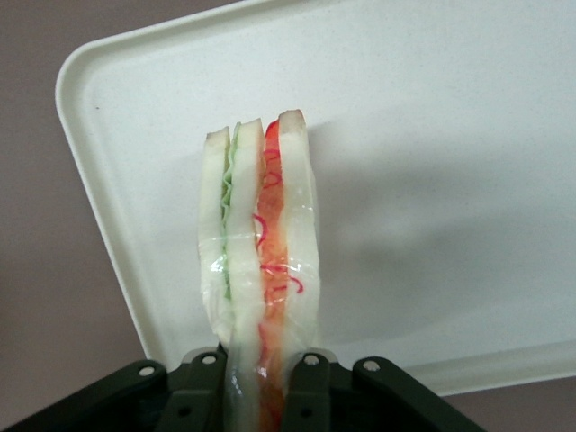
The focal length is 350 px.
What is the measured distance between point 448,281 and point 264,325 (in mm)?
158

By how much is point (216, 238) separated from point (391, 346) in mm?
164

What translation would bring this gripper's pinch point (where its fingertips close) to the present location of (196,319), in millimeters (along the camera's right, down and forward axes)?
(-54, 17, 82)

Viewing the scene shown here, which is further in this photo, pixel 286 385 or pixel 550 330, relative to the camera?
pixel 550 330

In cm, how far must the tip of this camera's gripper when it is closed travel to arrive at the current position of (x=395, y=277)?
10.7

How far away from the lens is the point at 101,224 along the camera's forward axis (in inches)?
8.73

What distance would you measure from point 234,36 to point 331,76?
0.198ft

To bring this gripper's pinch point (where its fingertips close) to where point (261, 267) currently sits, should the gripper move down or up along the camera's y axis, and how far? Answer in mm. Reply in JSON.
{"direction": "up", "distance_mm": 35}

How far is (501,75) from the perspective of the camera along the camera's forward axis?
0.655ft

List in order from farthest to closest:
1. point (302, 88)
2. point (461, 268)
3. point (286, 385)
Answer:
point (461, 268) > point (302, 88) > point (286, 385)

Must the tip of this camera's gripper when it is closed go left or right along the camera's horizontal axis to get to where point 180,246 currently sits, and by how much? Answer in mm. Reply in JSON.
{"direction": "left", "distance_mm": 61}

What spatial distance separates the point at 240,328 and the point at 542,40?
222mm

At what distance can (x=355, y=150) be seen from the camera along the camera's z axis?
21.2cm

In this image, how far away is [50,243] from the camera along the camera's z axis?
0.24 meters

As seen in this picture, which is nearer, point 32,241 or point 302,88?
point 302,88

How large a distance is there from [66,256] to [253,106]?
0.544ft

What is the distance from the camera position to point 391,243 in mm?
225

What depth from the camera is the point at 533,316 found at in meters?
0.23

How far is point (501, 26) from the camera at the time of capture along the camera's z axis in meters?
0.19

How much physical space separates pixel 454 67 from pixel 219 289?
18.0cm

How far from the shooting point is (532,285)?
0.754ft

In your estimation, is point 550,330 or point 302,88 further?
point 550,330

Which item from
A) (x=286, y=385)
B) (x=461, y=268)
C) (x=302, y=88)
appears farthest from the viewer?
(x=461, y=268)

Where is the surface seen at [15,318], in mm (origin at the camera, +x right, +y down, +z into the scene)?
(-202, 72, 255)

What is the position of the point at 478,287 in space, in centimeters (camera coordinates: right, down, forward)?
(12.5, 4.5, 23.1)

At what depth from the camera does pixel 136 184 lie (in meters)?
0.22

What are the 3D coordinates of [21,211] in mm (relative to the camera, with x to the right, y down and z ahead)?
(-182, -7, 234)
